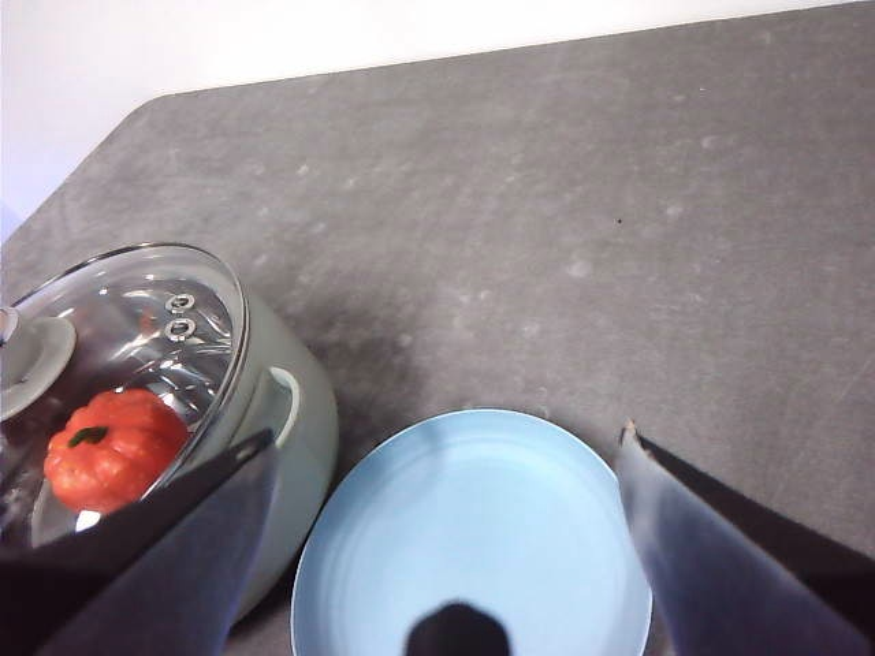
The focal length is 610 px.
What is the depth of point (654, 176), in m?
0.50
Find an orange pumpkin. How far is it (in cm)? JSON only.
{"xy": [119, 440], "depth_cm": 36.3}
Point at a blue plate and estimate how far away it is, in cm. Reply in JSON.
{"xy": [487, 511], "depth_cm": 37.1}
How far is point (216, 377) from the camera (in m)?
0.45
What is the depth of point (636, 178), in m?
0.51
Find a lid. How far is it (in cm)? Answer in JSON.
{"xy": [153, 313], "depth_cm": 42.5}
